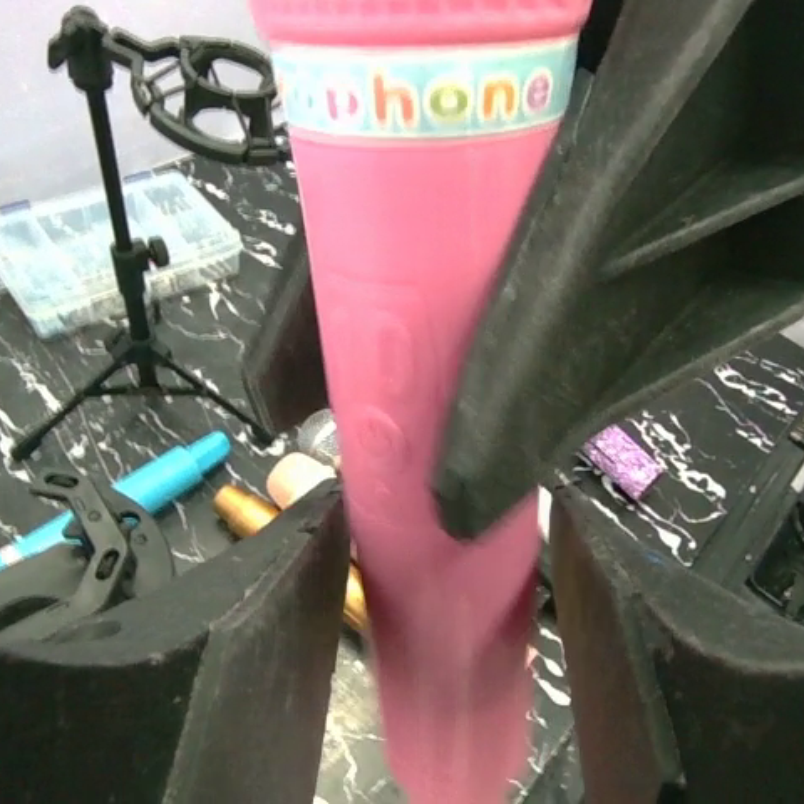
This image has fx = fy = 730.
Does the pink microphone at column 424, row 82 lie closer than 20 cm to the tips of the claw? yes
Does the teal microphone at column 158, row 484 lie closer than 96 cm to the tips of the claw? yes
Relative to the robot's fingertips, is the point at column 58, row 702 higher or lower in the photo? lower
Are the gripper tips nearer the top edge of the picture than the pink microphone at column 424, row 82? no
